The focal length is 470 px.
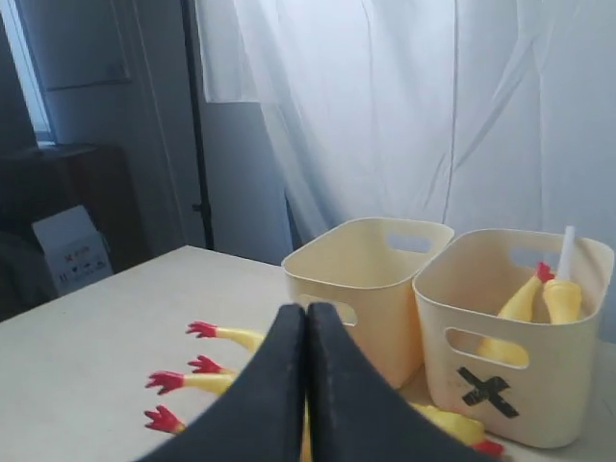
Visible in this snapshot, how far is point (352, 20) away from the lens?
35.41 inches

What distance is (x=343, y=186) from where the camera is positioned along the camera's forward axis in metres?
1.041

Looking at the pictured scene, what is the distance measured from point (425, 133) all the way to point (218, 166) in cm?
85.0

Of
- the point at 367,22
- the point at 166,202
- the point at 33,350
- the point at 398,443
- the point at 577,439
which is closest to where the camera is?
the point at 398,443

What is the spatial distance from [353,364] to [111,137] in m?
2.296

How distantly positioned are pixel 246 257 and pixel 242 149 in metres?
0.375

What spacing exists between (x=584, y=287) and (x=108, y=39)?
194.3 cm

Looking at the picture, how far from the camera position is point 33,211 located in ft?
6.432

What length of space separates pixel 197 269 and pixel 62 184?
1281 millimetres

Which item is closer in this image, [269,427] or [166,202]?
[269,427]

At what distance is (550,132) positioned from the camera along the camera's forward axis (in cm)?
71.3

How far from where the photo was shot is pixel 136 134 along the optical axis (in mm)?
2027

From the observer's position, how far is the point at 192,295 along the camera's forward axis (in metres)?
0.897

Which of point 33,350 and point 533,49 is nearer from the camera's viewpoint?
point 533,49

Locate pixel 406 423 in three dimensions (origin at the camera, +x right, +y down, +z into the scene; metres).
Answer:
(0.014, 0.030, 0.067)

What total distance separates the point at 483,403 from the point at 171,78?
5.187 feet

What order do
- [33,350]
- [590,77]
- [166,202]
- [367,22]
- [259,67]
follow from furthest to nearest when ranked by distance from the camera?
[166,202]
[259,67]
[367,22]
[33,350]
[590,77]

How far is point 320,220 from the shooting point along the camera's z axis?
1223 mm

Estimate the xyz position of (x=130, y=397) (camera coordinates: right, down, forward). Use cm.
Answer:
(-22.9, 24.3, 62.4)

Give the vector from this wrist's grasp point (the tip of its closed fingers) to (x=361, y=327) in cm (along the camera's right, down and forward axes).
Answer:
(6.4, 10.2, 42.2)

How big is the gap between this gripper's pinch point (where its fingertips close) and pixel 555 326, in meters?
0.373

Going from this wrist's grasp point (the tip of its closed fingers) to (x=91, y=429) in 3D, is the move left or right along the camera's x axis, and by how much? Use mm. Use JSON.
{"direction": "left", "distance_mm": 256}

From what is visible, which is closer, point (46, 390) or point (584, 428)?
point (584, 428)

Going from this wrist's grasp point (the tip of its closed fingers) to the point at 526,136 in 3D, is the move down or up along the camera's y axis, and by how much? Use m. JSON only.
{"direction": "up", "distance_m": 0.147}

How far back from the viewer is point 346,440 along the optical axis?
63mm

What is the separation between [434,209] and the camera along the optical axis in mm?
889

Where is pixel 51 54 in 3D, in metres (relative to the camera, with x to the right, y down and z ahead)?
(-1.217, -0.747, 2.287)
